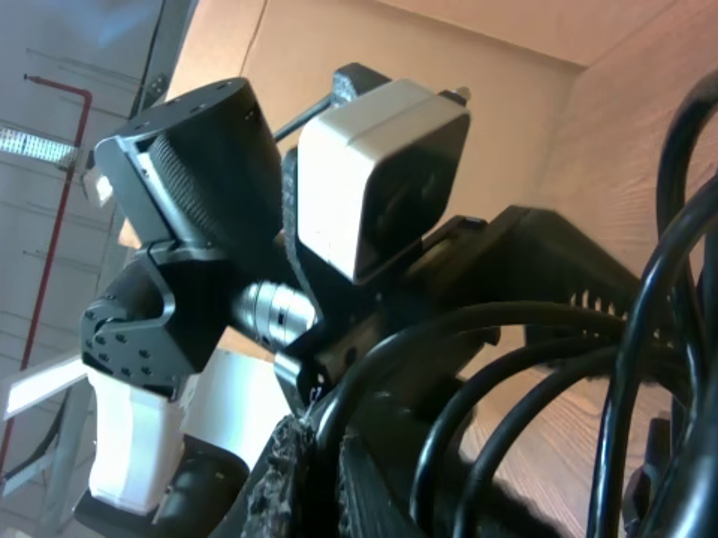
> Tell me the distance between the camera and point (337, 53). Use m.
1.042m.
> Tell me the distance between the camera and point (566, 320). Use m.
0.126m.
> Tell me the distance between the camera and point (645, 233). Use m.
0.591m.
> Tell me the distance between the camera and point (584, 467). Use m.
0.578m.
> Tell me the distance between the camera and point (296, 386). Use m.
0.149m.
> Tell me the distance between the camera and point (410, 163). Use m.
0.131m.
> What depth does the camera see point (60, 475) at? Use m.
3.789m.
> Estimate, in the real 3D scene, the distance from point (60, 475) to point (296, 386). Use m.
4.656m.
